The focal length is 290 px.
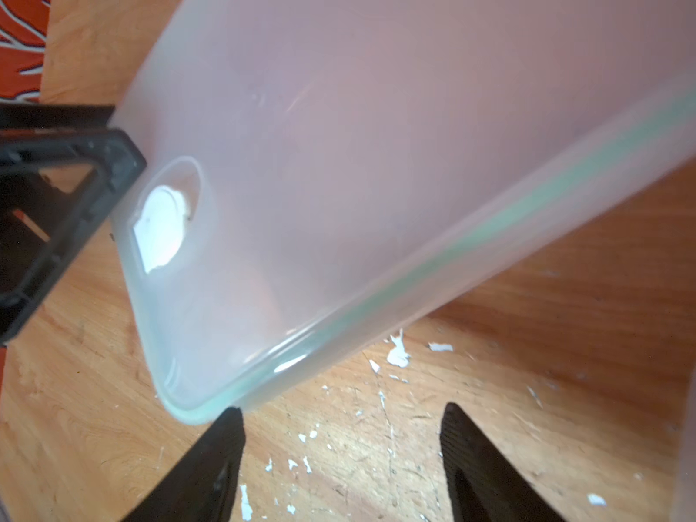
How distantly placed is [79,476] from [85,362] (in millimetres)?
103

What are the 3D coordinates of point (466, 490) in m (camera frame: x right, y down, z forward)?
(0.033, 0.059, 0.083)

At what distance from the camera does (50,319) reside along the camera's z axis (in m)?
0.347

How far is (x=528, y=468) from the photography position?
0.386 feet

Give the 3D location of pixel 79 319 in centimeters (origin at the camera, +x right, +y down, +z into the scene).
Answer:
(-29.1, 5.9, 31.1)

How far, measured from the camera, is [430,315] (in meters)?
0.137

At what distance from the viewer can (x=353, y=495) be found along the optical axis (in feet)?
0.499

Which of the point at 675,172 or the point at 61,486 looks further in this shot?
the point at 61,486

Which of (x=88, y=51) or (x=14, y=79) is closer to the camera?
(x=88, y=51)

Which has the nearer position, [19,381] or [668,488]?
[668,488]

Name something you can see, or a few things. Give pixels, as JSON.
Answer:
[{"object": "white sticker", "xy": [160, 231]}]

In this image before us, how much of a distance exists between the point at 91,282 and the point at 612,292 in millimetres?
413

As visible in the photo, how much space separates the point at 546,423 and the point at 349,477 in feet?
0.316

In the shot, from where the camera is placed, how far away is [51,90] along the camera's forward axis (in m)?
0.389

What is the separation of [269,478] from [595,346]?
0.591 feet

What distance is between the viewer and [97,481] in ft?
0.896

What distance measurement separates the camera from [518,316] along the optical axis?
12.1cm

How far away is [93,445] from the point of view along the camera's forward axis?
0.281 meters
